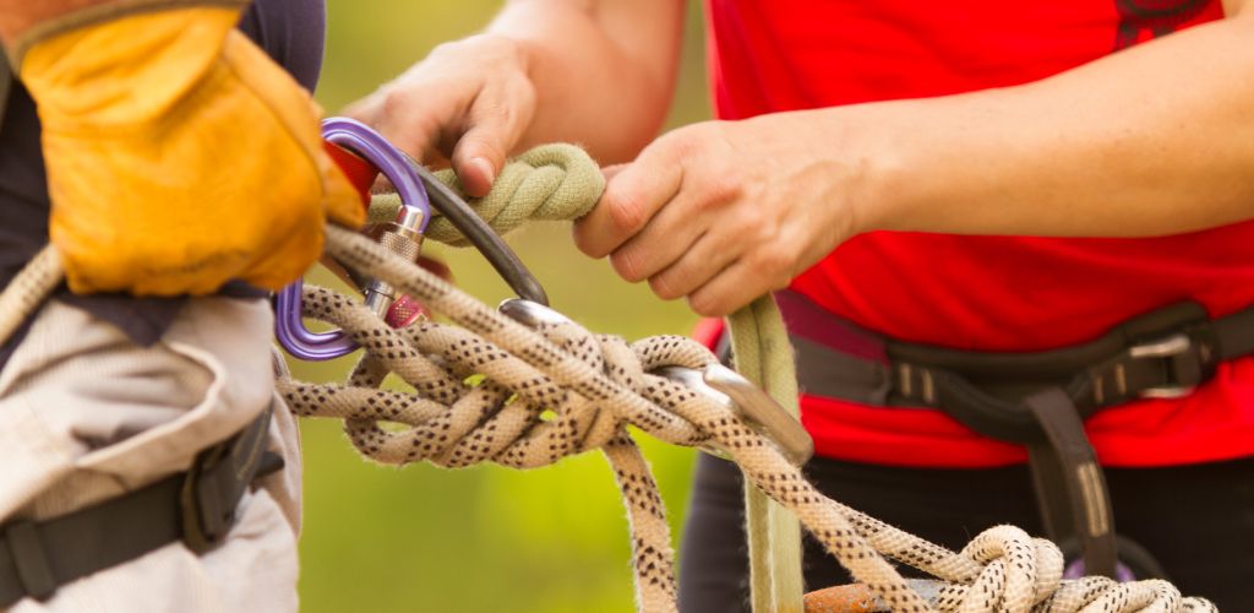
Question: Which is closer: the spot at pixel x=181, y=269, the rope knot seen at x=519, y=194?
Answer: spot at pixel x=181, y=269

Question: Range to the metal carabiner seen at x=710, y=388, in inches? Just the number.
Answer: 36.0

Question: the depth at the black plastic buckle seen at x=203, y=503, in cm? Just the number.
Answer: 81.1

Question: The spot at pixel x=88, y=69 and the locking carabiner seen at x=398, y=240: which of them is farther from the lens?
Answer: locking carabiner seen at x=398, y=240

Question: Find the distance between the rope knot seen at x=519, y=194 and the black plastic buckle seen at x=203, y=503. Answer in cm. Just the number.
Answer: 23.3

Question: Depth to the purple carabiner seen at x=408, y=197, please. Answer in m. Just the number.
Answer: 0.948

